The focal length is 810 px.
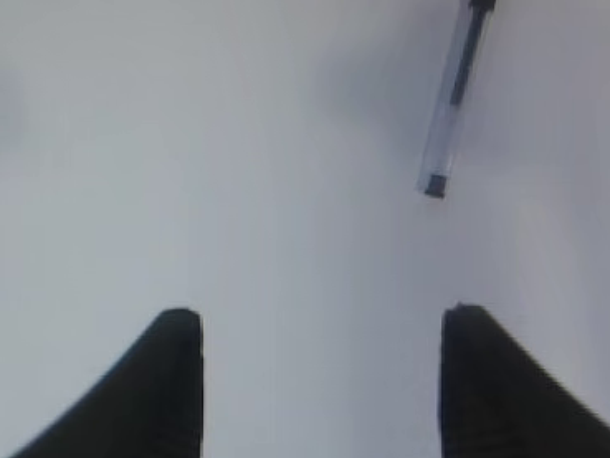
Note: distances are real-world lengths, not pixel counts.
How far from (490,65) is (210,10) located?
120 millimetres

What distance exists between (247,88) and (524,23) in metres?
0.12

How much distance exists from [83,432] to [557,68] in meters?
0.30

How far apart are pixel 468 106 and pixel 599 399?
13.1 cm

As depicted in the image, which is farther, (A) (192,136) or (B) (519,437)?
(A) (192,136)

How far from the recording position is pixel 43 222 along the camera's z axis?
12.55 inches

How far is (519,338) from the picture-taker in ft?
1.11

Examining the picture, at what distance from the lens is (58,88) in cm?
32.1

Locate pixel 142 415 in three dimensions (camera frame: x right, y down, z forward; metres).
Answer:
(-0.017, 0.020, 0.090)

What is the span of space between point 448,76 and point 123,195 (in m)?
0.14

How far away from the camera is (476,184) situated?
339 mm

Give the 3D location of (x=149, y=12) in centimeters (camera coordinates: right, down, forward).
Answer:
(-6.3, -8.8, 32.6)

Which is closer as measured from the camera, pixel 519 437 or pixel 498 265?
pixel 519 437

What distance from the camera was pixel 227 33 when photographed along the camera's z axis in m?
0.33

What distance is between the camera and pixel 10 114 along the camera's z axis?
31.8 centimetres

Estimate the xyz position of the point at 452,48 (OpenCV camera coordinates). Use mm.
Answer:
(63, -76, 340)

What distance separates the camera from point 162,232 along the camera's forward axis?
32.4 centimetres

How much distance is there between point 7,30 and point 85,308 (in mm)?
114

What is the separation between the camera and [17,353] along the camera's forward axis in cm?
31.6

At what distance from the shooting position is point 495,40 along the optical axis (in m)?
0.34
